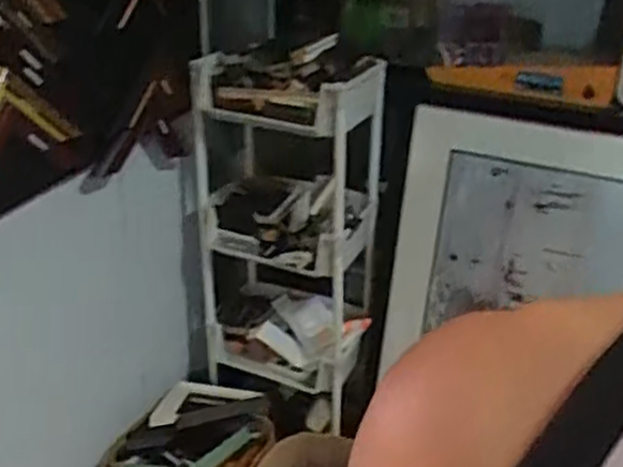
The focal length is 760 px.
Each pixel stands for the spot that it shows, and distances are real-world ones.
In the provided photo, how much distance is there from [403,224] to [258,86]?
17.75 inches

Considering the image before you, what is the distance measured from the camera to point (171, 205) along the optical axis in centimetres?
161.7

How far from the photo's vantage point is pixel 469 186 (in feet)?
4.91

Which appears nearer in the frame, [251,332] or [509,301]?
[509,301]

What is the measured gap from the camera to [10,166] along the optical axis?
1.09m

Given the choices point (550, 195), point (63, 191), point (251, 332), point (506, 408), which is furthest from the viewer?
point (251, 332)

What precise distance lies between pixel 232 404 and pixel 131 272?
1.184ft

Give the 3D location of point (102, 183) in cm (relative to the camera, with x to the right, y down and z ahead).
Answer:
(-37.3, -8.9, 135.1)

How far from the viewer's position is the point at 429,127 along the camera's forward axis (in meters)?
1.53

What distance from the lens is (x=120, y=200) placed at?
145.7 cm

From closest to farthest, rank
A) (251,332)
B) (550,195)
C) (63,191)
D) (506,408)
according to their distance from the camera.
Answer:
(506,408) < (63,191) < (550,195) < (251,332)

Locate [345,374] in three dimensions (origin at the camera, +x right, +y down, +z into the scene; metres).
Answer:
(0.074, 0.305, 1.653)

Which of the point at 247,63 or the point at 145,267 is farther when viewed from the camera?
the point at 145,267

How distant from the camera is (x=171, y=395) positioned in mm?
1663

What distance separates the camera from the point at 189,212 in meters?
1.62

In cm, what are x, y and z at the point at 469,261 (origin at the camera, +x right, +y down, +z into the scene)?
(31.2, 5.6, 152.4)

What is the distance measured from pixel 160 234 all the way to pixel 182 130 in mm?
296

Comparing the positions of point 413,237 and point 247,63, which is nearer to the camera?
point 247,63

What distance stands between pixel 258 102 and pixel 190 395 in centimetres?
65.1

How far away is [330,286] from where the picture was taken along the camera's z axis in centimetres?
166.0

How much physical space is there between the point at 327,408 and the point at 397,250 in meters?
0.38

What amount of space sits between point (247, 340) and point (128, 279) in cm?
29.4

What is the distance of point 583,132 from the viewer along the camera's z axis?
1.41m
